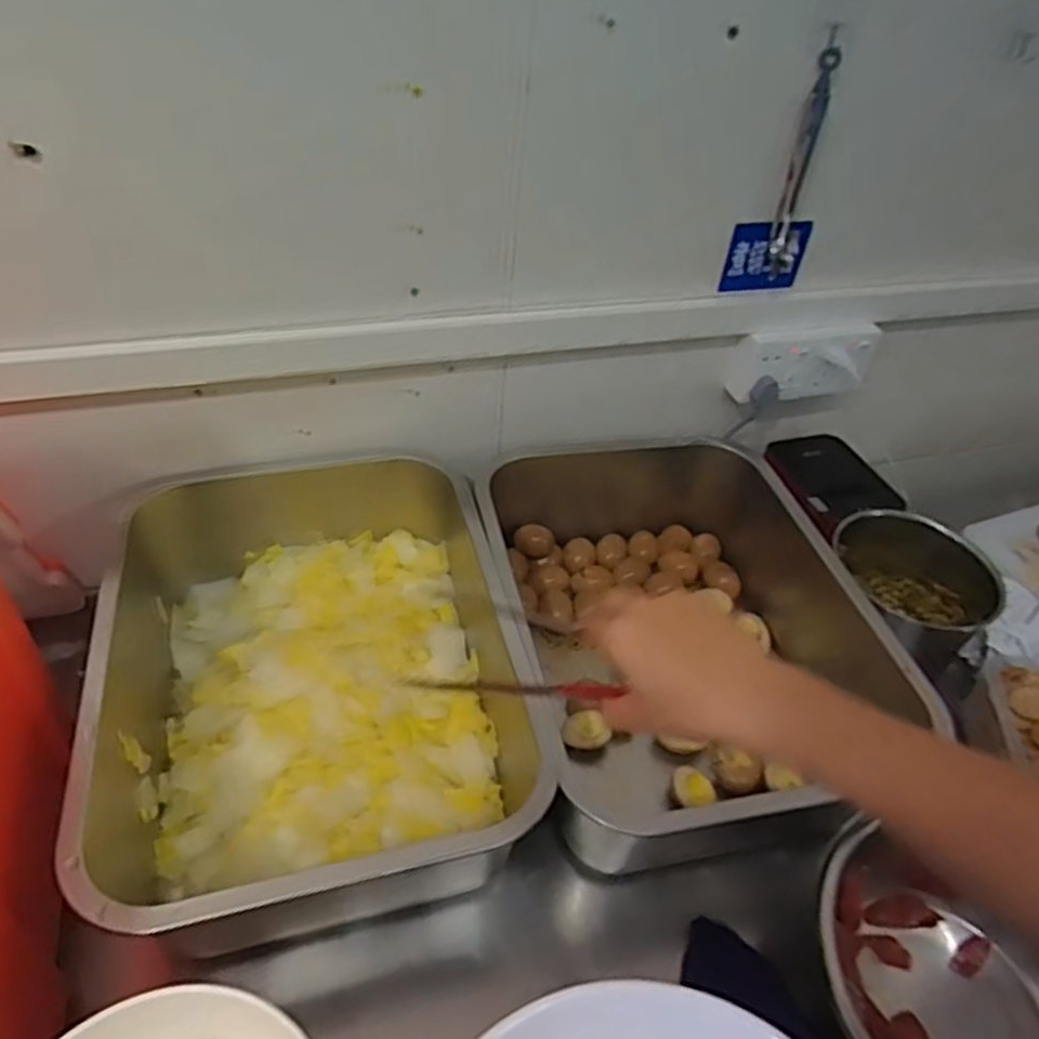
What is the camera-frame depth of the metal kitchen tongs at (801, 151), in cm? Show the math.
Edge pixels: (834, 26), (774, 276)
Actual span parallel to the image plane ≈ 25.9 cm
Apparent span = √((834 - 774)² + (276 - 26)²) = 257 px
Focal length ≈ 760 px
Distance = focal length · actual span / apparent span = 760 · 25.9 / 257 = 76.6 cm
